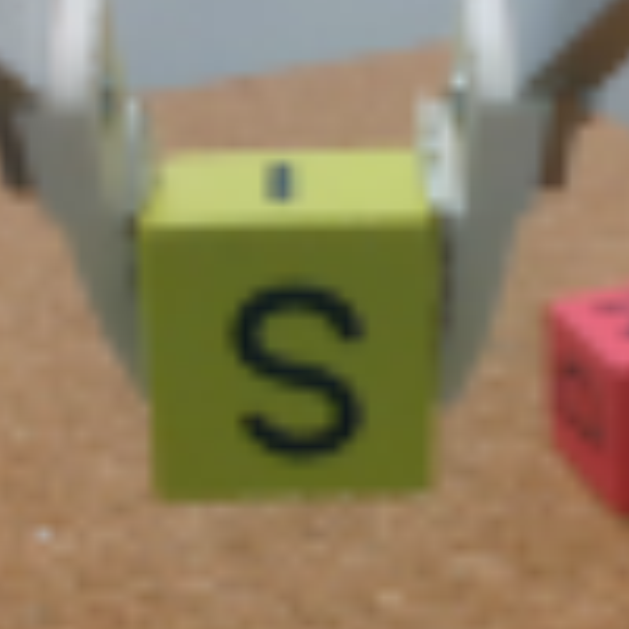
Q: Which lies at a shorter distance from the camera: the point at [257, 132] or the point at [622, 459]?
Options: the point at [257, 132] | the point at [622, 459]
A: the point at [622, 459]
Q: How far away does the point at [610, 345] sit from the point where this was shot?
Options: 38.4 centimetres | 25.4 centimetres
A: 25.4 centimetres
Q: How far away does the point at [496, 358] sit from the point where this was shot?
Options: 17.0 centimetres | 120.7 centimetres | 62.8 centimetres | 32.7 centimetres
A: 32.7 centimetres
